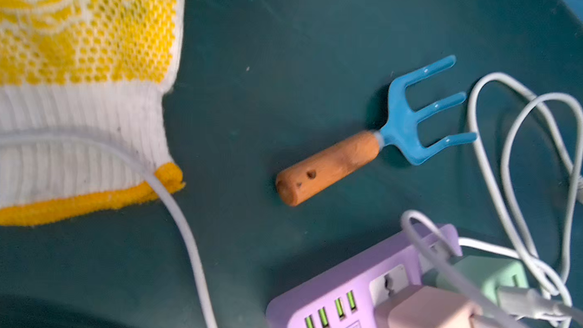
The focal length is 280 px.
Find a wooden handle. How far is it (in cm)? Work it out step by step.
Position in the image: (325, 168)
Endpoints: (320, 152), (337, 181)
Size in pixels = sqrt((337 - 320)^2 + (181 - 152)^2) = 34 px
Actual size: about 2.1 cm
Distance = focal length * actual size / size in pixels = 280 * 2.1 / 34 = 17.3 cm
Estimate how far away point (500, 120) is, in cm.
30.9
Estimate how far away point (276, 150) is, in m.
0.187
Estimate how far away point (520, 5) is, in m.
0.342
